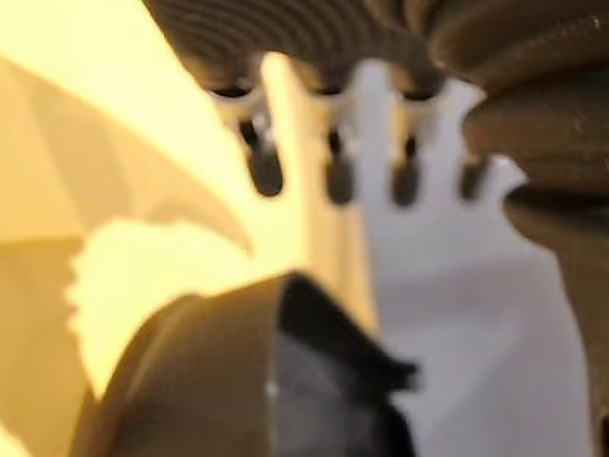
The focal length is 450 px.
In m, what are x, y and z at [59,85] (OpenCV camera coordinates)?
(-0.058, -0.033, 0.120)

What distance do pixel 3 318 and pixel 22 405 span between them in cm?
1.9

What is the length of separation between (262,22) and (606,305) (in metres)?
0.069

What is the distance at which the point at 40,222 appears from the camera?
0.358ft

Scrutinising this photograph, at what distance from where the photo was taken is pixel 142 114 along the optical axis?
14.8 cm

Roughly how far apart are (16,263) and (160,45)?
9.0 cm

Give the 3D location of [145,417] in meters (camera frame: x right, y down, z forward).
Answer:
(-0.036, 0.043, 0.101)

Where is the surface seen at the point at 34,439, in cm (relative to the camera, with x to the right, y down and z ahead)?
(-5.7, 4.5, 9.7)

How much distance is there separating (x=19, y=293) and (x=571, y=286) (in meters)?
0.107

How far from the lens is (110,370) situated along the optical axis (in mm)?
119

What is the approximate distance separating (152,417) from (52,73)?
0.084 metres

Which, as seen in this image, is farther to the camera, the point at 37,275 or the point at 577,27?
the point at 37,275

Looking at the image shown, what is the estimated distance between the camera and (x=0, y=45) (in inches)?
4.22

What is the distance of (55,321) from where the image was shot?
0.354ft

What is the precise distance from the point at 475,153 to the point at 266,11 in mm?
40

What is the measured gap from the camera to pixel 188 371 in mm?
104

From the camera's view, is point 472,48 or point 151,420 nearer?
point 472,48

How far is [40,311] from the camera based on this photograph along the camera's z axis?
0.344 feet

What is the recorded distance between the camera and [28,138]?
0.362 ft

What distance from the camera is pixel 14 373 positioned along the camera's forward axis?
9.7 centimetres

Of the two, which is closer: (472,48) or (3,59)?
(472,48)
